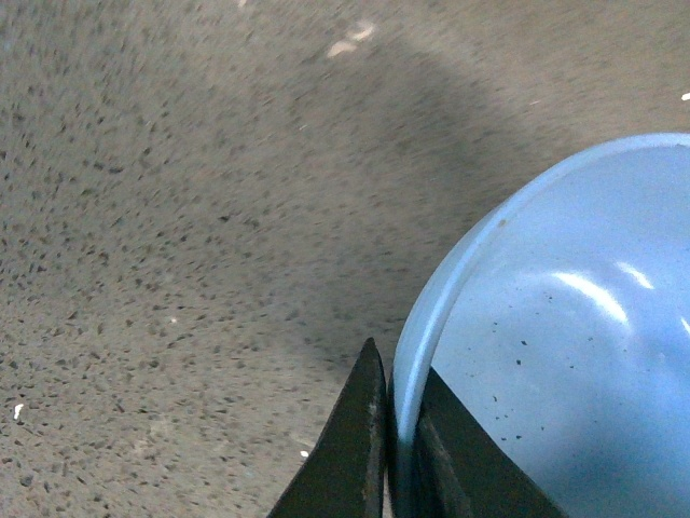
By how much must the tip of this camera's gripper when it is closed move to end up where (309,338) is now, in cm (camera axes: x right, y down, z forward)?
(-2.2, 0.7, 6.3)

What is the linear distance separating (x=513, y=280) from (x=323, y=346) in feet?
0.243

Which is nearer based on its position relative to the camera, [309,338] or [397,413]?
[397,413]

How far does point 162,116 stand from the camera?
0.508 feet

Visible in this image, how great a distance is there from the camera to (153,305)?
0.147 metres

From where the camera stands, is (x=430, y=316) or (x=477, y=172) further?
(x=477, y=172)

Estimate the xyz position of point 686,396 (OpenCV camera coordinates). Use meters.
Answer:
(0.112, 0.043, 0.140)

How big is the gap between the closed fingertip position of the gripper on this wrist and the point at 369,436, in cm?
3.4

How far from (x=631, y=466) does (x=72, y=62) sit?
0.231m

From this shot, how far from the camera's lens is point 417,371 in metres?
0.075

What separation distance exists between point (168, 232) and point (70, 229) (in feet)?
0.100

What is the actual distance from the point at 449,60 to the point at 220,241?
0.451 feet

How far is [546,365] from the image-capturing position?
13.9cm

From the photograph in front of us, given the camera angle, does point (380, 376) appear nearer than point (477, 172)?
Yes

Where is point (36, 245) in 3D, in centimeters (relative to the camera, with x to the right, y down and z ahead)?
(-9.9, -0.6, 13.7)

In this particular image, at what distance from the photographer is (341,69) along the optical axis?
0.599ft

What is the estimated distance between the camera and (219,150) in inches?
6.33

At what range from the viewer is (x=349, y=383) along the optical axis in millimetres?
82

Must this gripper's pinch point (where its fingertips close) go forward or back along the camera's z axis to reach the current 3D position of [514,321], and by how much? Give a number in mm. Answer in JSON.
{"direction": "forward", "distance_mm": 35}

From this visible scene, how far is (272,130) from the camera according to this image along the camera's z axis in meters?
0.169

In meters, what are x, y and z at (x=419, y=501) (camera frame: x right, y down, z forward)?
(0.013, 0.041, 0.074)

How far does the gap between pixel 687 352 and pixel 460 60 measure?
0.154 metres

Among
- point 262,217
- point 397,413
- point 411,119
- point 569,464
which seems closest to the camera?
point 397,413

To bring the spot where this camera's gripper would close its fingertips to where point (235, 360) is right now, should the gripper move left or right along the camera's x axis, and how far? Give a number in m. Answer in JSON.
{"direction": "left", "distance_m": 0.048}

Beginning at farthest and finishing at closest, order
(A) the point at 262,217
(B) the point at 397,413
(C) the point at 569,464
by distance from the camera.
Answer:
(A) the point at 262,217
(C) the point at 569,464
(B) the point at 397,413

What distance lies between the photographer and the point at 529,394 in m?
0.137

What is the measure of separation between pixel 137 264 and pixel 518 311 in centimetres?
12.7
